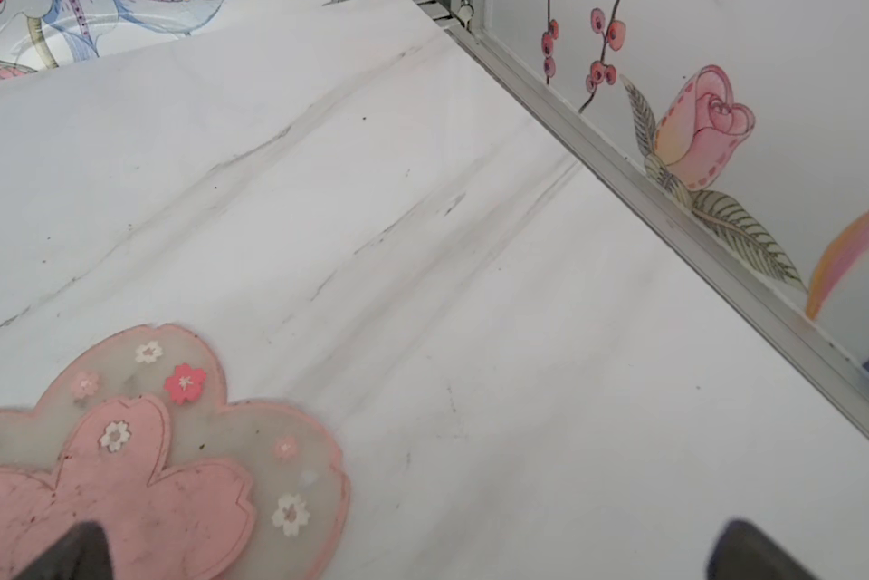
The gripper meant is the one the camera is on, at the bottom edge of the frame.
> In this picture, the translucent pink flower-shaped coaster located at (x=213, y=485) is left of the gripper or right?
Left!
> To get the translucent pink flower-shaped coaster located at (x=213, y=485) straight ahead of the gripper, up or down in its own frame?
Go down.
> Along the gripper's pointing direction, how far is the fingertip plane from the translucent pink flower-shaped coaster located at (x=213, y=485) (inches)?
Still 2.9 in.
